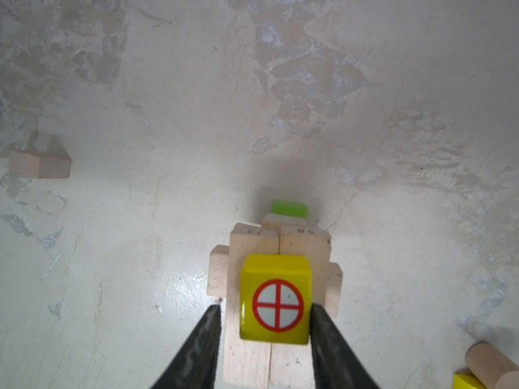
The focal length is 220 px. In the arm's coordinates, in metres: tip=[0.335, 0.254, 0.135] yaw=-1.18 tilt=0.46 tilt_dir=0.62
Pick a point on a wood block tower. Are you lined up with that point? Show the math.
Wood block tower: pixel (302, 246)
Spot straight below the gripper: (263, 321)
Gap right in the image ≈ 0.018 m
Gap up in the image ≈ 0.027 m
Image right, in the arm's axes = (cos(yaw), sin(yaw)) = (cos(-1.18), sin(-1.18)) = (0.381, -0.925)
Image up, in the arm's axes = (-sin(yaw), cos(yaw)) = (0.925, 0.381)
Move = gap right · image right + gap up · image up = 0.018 · (0.381, -0.925) + 0.027 · (0.925, 0.381) = (0.032, -0.006) m
New position = tip + move = (0.335, 0.254) + (0.032, -0.006) = (0.367, 0.248) m
Distance to move = √(0.032² + (-0.006)²) = 0.033 m
Lined up (within 0.02 m)? 0.033 ≥ 0.02, so no
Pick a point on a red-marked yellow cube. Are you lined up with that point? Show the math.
Red-marked yellow cube: pixel (274, 297)
Spot straight below the gripper: (263, 321)
Gap right in the image ≈ 0.005 m
Gap up in the image ≈ 0.012 m
Image right, in the arm's axes = (cos(yaw), sin(yaw)) = (cos(-1.18), sin(-1.18)) = (0.381, -0.925)
Image up, in the arm's axes = (-sin(yaw), cos(yaw)) = (0.925, 0.381)
Move = gap right · image right + gap up · image up = 0.005 · (0.381, -0.925) + 0.012 · (0.925, 0.381) = (0.013, 0.000) m
New position = tip + move = (0.335, 0.254) + (0.013, 0.000) = (0.348, 0.254) m
Distance to move = √(0.013² + 0.000²) = 0.013 m
Lined up (within 0.02 m)? 0.013 < 0.02, so yes
